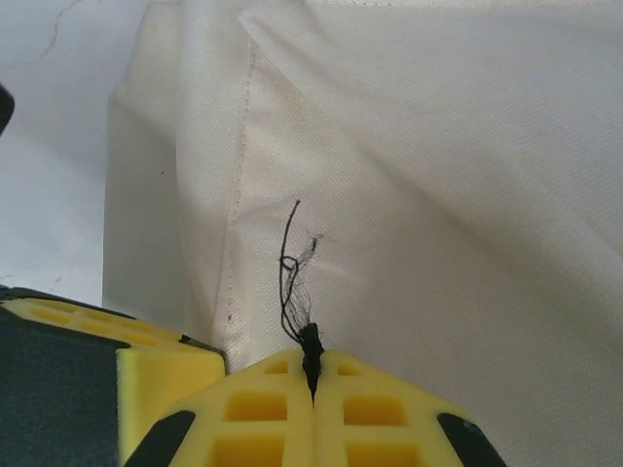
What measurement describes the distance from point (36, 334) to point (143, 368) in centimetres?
2.6

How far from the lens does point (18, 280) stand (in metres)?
0.247

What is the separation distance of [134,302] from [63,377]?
122 mm

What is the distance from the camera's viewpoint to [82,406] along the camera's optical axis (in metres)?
0.092

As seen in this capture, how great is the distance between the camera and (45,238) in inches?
9.67

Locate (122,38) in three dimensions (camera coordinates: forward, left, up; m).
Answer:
(0.242, 0.119, 0.124)

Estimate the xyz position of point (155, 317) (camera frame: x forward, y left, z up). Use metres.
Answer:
(0.198, 0.080, -0.045)

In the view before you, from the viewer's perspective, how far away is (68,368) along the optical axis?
0.091 meters

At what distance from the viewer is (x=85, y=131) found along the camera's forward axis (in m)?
0.244

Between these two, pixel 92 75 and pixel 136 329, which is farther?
pixel 92 75

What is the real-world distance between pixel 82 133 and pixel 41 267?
0.297 feet

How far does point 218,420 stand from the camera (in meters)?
0.061

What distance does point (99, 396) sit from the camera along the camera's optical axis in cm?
9.4

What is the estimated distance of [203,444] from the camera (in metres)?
0.056

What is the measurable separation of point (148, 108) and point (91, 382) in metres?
0.180

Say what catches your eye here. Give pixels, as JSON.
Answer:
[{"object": "frayed black thread", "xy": [290, 282]}]

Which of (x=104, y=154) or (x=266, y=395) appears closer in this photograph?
(x=266, y=395)
